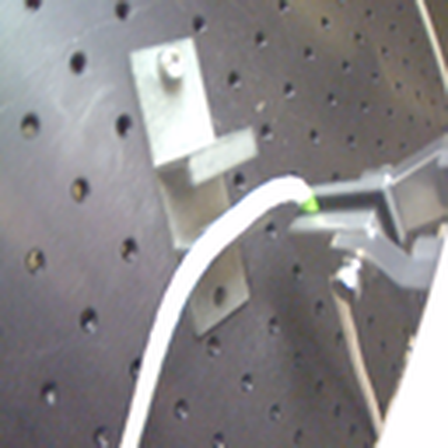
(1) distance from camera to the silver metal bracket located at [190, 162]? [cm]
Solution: I'd estimate 11.3 cm.
